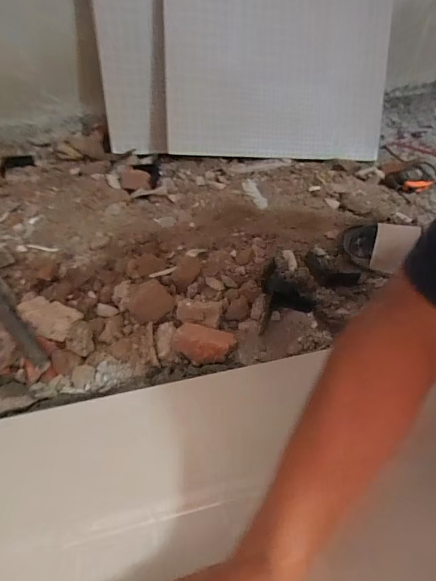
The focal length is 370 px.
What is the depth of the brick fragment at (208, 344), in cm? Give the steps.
Edge pixels: (173, 337), (231, 352)
Real span ≈ 8.8 cm
Span in the image = √((231 - 173)² + (352 - 337)²) = 60 px
Depth = focal length × real span / span in the image = 370 × 8.8 / 60 = 54.3 cm
